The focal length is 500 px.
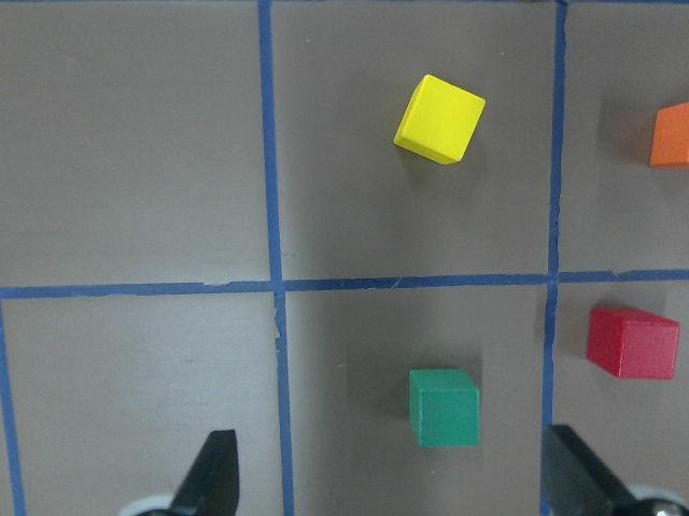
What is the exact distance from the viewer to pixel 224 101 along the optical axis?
40.8cm

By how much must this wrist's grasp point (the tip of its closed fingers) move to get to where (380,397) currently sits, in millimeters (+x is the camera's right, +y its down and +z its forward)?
(17, 66, 287)

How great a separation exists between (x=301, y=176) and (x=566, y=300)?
258mm

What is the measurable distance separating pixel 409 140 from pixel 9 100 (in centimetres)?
32.2

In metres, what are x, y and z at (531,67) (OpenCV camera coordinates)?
(0.154, -0.162, 0.417)

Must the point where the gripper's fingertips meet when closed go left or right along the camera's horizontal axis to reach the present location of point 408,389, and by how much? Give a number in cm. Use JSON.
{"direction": "right", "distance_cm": 4.2}

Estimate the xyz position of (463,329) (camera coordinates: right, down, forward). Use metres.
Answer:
(0.103, 0.062, 0.444)

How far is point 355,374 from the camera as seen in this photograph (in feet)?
1.455

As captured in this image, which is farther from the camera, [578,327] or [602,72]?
[578,327]

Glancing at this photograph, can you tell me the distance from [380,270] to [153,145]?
0.707ft

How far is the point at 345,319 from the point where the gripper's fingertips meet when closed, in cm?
27.7

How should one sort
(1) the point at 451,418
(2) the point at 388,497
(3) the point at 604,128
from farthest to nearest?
(2) the point at 388,497, (3) the point at 604,128, (1) the point at 451,418

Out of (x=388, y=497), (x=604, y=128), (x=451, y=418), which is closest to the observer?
(x=451, y=418)

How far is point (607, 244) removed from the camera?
44.1 centimetres

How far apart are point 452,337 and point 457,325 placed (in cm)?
1.1

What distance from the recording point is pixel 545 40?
1.362 ft

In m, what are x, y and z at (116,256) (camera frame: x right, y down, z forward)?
(-0.194, -0.003, 0.420)

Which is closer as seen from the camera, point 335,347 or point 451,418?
point 451,418

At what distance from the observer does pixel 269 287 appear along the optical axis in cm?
43.0

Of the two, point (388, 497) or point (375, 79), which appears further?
point (388, 497)

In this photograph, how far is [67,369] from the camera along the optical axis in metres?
0.430

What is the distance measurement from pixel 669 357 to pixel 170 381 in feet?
1.369

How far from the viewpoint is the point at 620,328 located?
1.326 feet

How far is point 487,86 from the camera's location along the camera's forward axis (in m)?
0.418

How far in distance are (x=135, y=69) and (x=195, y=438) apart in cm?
31.7

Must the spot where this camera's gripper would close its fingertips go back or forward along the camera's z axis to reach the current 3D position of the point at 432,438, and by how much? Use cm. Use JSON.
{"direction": "forward", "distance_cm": 24.0}

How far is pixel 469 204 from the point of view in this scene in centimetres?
43.0
